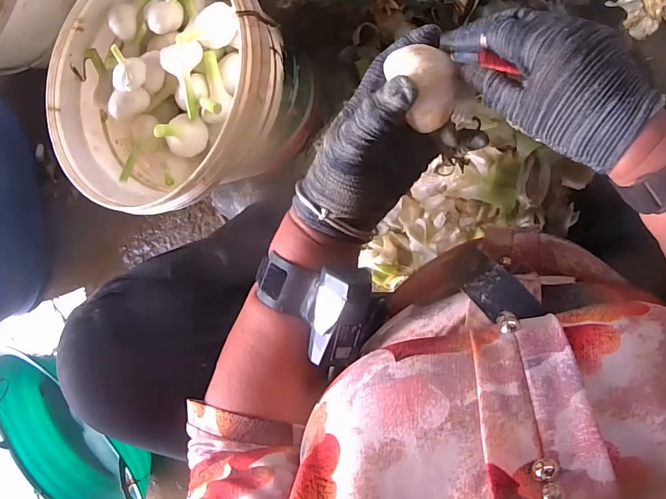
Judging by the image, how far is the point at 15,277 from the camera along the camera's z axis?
93.1 centimetres

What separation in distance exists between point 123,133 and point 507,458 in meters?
0.59

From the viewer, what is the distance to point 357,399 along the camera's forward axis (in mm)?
229

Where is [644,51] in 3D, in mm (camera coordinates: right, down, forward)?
(473, -304, 528)

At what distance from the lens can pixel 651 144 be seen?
209 millimetres

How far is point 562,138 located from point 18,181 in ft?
3.62

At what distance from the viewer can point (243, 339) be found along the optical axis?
323 millimetres

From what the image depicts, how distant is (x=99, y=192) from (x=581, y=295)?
49.5 centimetres

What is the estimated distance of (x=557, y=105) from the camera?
8.73 inches

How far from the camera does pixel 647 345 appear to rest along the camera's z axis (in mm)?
182

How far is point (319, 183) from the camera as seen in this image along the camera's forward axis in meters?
0.30

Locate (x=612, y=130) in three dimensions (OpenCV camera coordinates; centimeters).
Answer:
(15.5, -6.6, 21.2)

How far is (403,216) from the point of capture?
0.62 m

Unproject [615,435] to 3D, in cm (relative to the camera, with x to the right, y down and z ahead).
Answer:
(11.7, 8.4, 15.6)

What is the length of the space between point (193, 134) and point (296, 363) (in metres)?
0.32

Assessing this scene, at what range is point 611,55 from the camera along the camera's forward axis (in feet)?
0.68
